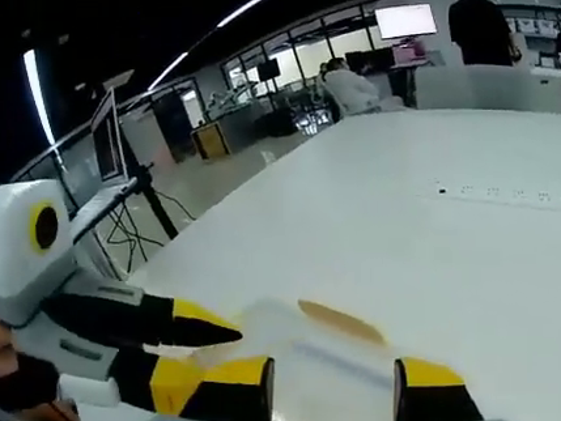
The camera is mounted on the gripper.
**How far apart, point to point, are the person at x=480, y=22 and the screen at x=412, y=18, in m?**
0.892 metres

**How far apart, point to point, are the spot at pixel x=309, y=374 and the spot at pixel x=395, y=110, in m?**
2.189 metres

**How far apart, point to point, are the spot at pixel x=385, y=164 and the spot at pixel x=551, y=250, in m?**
0.380 metres

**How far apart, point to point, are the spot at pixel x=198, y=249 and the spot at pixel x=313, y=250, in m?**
0.243 metres

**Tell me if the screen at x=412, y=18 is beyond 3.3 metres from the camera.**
no

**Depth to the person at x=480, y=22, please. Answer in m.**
1.240 metres

